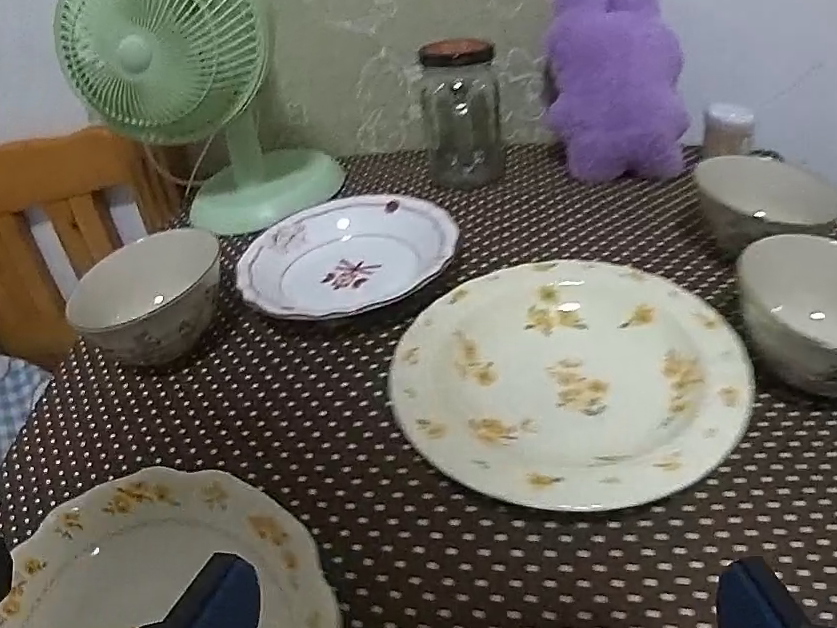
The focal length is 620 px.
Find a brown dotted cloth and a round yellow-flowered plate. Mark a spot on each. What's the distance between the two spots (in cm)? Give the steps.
Brown dotted cloth: at (542, 608), depth ≈ 27.8 cm
Round yellow-flowered plate: at (572, 388), depth ≈ 37.2 cm
Difference across the image ≈ 10.7 cm
Depth difference = 37.2 − 27.8 = 9.4 cm
Total distance = √(difference across the image² + depth difference²) = √(10.7² + 9.4²) = 14.2 cm
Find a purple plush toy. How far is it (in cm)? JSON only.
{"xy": [617, 83], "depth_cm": 52.7}
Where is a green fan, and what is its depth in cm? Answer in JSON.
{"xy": [162, 38], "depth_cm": 38.0}
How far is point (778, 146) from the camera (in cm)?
66.5
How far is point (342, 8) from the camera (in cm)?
56.1
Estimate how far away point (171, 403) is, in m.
0.39
